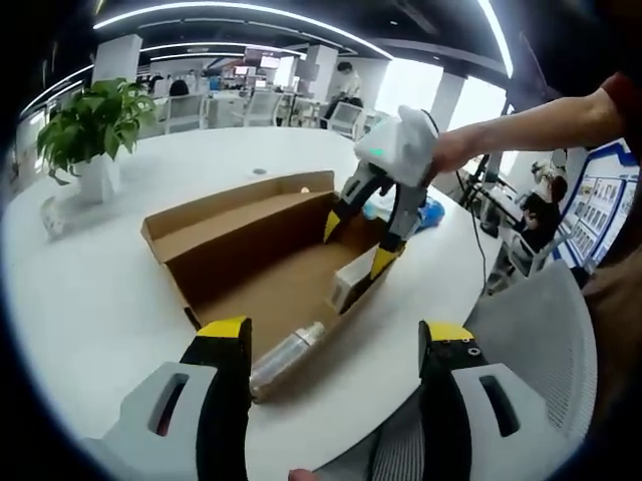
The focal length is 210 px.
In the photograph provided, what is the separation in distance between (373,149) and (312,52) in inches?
257.27

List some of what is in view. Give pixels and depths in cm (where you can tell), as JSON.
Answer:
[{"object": "bench", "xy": [90, 301]}, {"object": "small white cup", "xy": [52, 214]}, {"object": "open cardboard shoe box", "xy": [263, 263], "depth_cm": 30.2}, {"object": "potted plant", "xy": [92, 130]}]

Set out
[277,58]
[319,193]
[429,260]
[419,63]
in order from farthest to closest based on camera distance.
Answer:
[419,63] > [277,58] > [429,260] > [319,193]

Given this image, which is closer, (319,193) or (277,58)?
(319,193)

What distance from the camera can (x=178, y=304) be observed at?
21.5cm

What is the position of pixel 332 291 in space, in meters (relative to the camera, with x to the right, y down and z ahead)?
(0.003, 0.074, 0.264)

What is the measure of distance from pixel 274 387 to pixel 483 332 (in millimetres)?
328

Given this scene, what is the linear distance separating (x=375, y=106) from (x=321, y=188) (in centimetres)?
582.8

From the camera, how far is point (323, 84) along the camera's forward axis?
4812mm

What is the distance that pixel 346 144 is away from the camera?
3.390 feet

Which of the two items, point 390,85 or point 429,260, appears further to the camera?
point 390,85

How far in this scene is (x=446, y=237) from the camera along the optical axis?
519 millimetres

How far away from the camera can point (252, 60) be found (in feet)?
7.567

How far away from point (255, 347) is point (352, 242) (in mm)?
238

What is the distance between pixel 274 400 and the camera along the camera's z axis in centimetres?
16.7

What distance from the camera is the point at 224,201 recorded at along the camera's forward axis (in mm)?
352

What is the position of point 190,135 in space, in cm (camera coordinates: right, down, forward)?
(-62.8, -43.6, 72.7)

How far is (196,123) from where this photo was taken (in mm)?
1830
